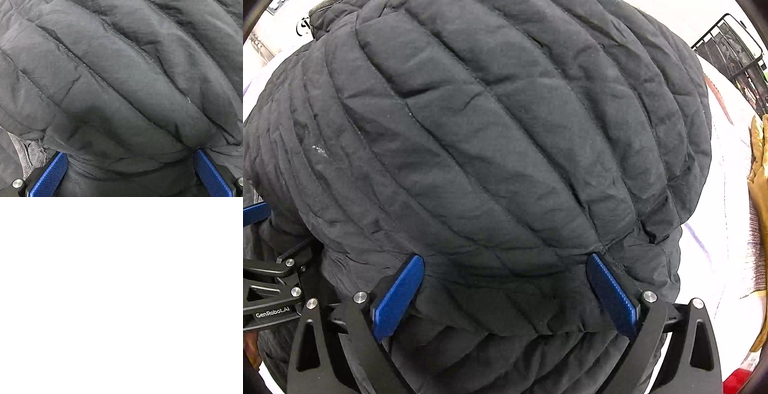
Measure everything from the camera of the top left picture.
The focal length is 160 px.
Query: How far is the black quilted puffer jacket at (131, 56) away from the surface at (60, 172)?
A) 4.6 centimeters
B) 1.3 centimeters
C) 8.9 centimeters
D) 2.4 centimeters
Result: C
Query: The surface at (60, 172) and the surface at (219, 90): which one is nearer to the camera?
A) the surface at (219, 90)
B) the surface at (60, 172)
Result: A
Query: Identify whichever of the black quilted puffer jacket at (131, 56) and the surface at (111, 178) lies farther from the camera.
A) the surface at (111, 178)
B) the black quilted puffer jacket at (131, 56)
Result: A
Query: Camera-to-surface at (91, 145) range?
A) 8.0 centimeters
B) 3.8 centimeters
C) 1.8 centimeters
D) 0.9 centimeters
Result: A
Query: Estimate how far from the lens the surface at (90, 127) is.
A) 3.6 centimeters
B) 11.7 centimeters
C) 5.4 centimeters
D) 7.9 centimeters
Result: D
